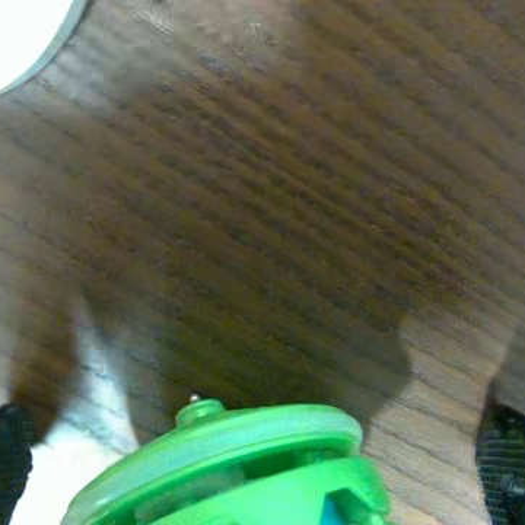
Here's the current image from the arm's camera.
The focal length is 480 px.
Distance from the claw tips to the green toy @ (258, 465) is estimated at 3 centimeters.
